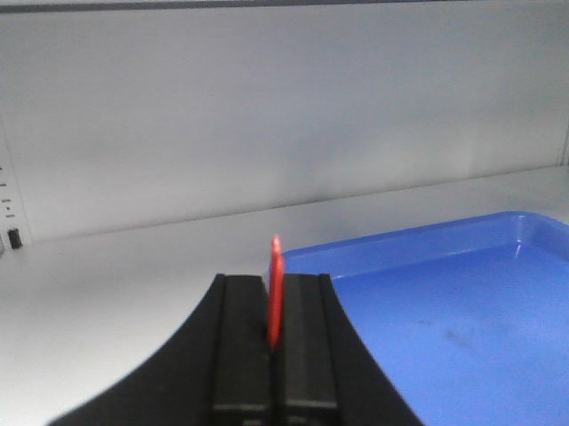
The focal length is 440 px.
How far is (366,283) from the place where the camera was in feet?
1.39

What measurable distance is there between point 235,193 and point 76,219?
19.9cm

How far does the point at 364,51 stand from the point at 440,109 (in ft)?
0.50

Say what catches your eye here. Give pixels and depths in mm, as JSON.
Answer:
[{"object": "back wall", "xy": [284, 116], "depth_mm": 579}, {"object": "red spoon", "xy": [275, 298], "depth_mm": 95}]

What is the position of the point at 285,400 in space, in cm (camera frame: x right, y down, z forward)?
(0.2, 3.4, 7.1)

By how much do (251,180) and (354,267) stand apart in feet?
0.70

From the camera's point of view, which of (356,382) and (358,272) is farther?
(358,272)

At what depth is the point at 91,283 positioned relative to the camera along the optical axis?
449 mm

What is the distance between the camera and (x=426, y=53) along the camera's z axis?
1.998 feet

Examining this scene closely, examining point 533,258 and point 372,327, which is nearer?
point 372,327

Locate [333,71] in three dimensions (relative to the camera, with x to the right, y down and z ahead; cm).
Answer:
(7.9, -16.1, 57.8)

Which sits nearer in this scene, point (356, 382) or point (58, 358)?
point (356, 382)

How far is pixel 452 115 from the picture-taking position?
656mm

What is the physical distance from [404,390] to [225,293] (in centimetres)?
24.6

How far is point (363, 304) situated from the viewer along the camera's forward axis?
0.39m

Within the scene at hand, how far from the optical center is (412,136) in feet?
2.12

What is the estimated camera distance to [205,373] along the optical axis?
2.93 inches

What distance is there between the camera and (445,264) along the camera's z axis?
45.1 centimetres
